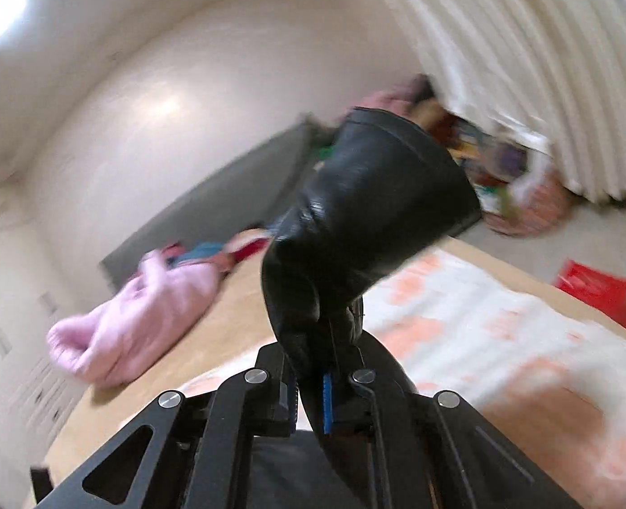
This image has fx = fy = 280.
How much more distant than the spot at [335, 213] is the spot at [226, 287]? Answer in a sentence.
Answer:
The depth of the spot at [226, 287] exceeds that of the spot at [335, 213] by 131.6 centimeters.
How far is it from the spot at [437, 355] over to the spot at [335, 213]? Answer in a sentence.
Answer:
The direct distance between the spot at [437, 355] and the spot at [335, 213] works out to 37.8 centimeters.
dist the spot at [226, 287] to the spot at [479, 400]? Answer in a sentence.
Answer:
The Euclidean distance from the spot at [226, 287] to the spot at [479, 400] measures 130.6 centimeters.
